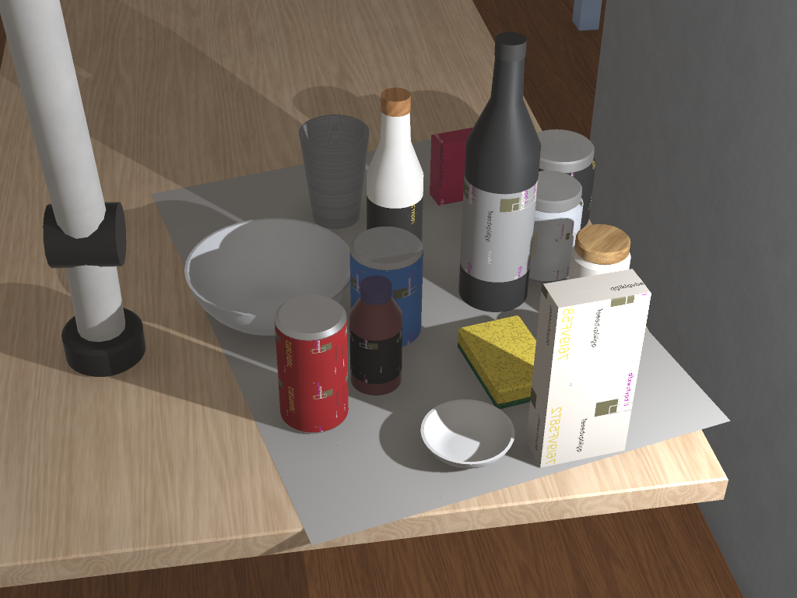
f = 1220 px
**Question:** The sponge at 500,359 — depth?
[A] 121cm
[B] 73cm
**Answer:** A

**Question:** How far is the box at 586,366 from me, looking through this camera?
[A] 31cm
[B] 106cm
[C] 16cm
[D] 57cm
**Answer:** B

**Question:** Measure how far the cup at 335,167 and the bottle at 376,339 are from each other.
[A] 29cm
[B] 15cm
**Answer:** A

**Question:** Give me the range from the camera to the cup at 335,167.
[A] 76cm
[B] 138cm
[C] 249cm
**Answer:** B

